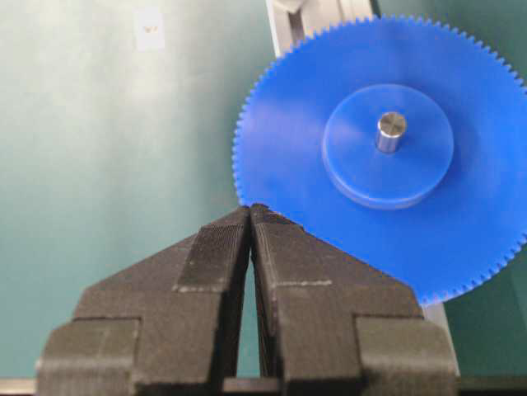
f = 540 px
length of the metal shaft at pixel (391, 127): 19 millimeters
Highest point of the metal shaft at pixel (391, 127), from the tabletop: 81 millimeters
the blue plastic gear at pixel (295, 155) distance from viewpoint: 261 millimeters
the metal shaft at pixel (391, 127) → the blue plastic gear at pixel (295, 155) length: 51 millimeters
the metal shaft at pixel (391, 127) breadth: 11 millimeters
